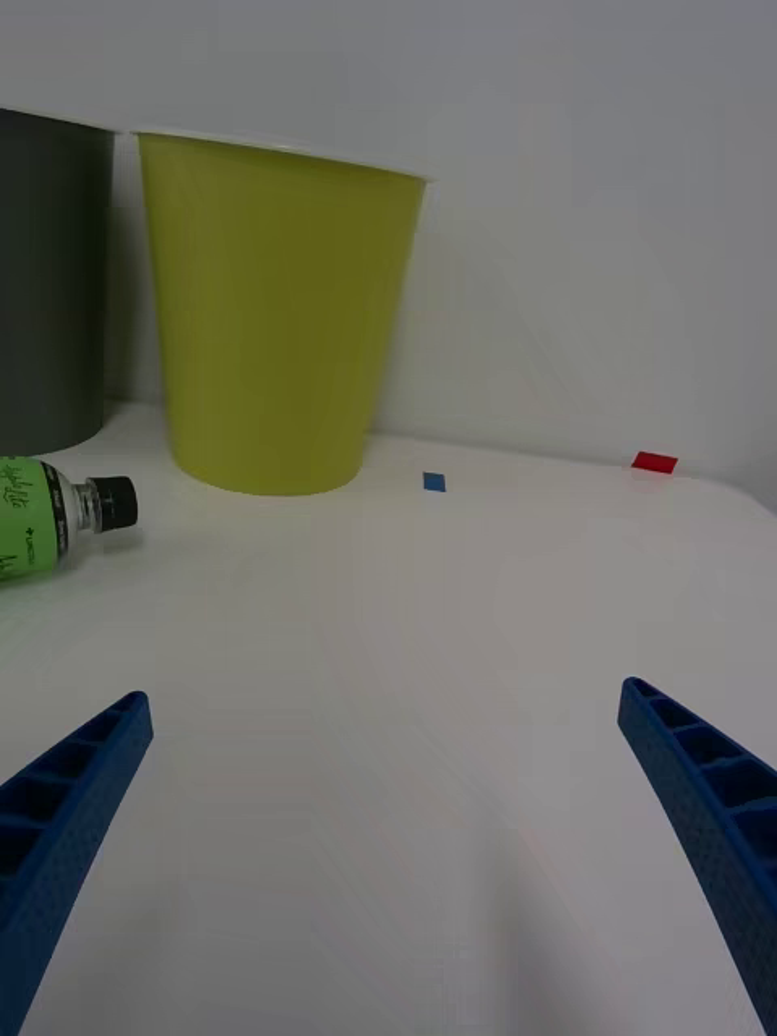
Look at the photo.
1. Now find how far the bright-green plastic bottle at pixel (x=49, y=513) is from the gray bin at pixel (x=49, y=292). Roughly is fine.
About 0.20 metres
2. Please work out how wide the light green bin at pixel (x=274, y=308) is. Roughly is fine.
About 0.17 metres
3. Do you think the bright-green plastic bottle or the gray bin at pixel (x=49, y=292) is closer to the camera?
The bright-green plastic bottle
